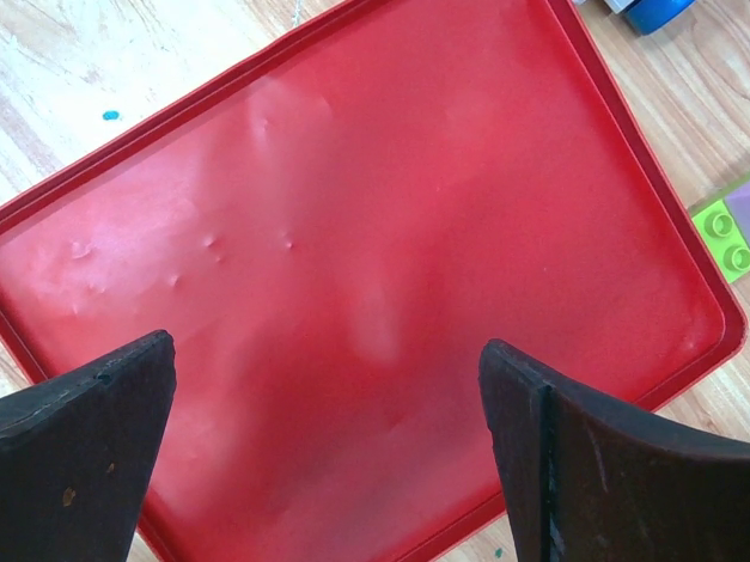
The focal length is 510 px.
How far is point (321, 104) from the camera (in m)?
0.199
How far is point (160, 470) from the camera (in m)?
0.199
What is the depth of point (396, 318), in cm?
20.4
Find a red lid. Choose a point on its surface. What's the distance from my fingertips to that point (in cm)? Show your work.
Where the fingertips would meet: at (325, 346), depth ≈ 14.9 cm
Red lid: at (395, 202), depth ≈ 20.3 cm
Ahead = object depth - fingertip depth = 20.3 - 14.9 = 5.4 cm
Right of the fingertips ≈ 2.5 cm
Down from the fingertips ≈ -5.0 cm
Distance = √(ahead² + right² + down²) = √(5.4² + 2.5² + (-5.0)²) = 7.8 cm
